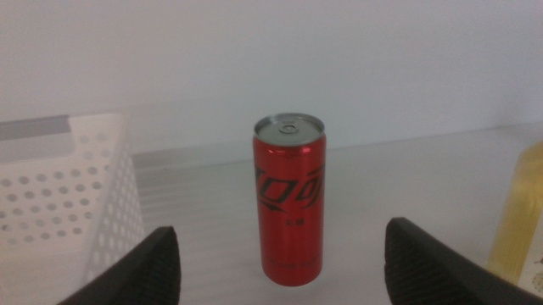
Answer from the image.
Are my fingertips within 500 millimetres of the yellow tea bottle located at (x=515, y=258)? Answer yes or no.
Yes
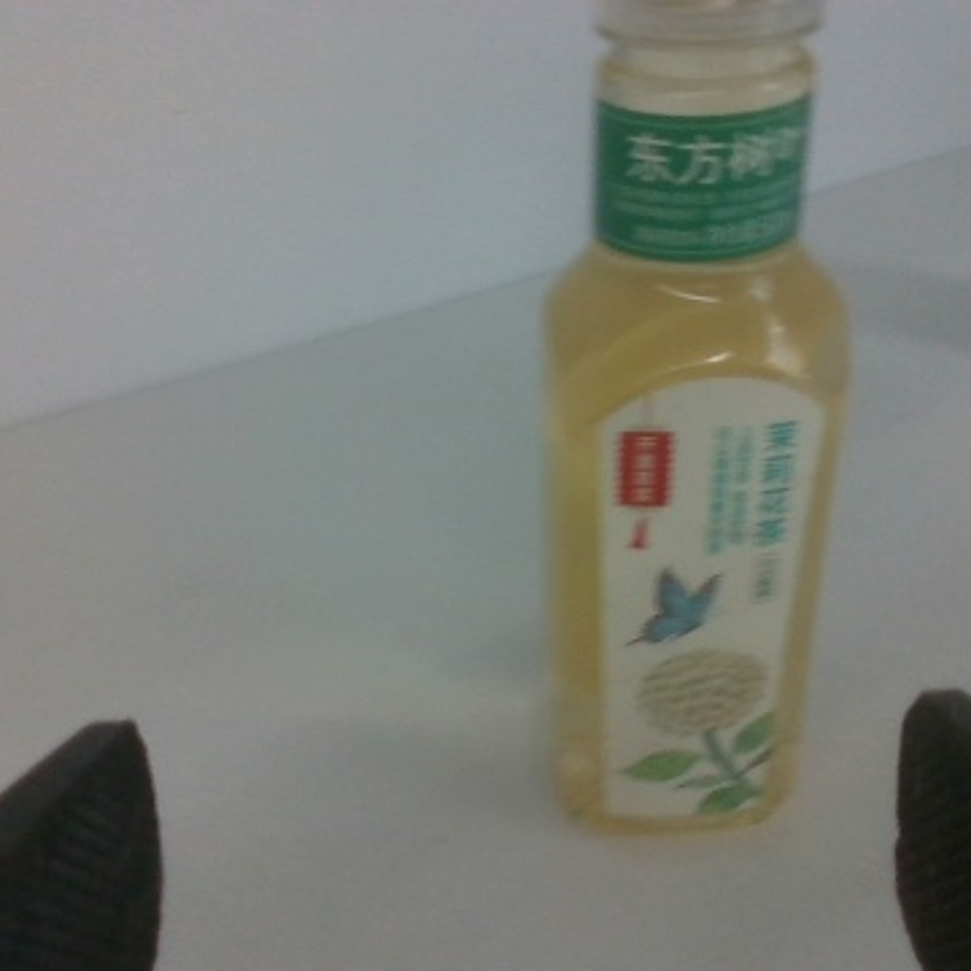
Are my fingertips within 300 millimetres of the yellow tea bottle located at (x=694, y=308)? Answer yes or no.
Yes
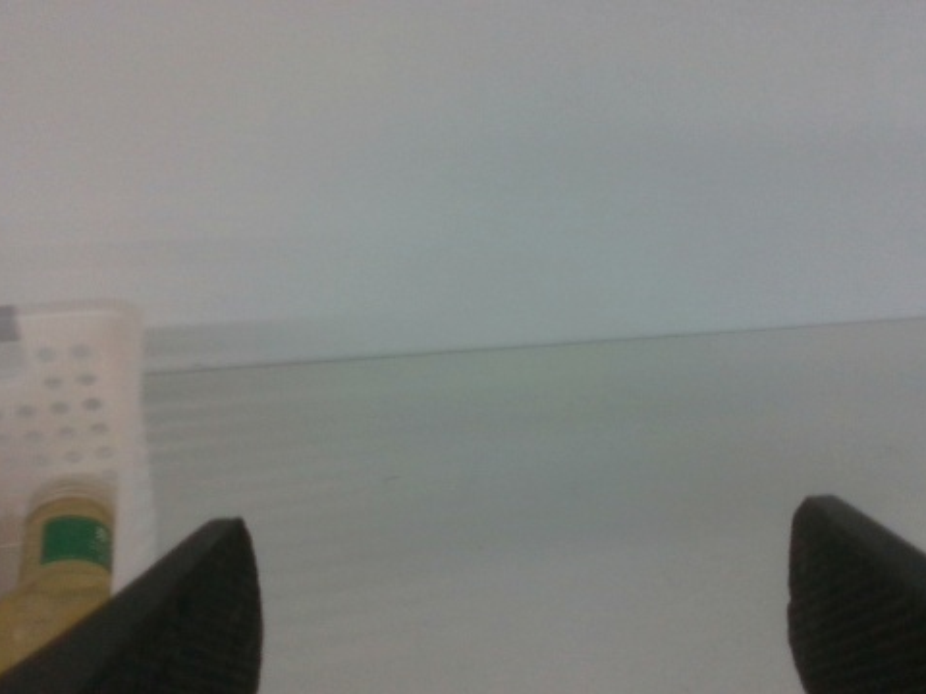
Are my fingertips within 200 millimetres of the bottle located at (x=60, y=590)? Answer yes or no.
No
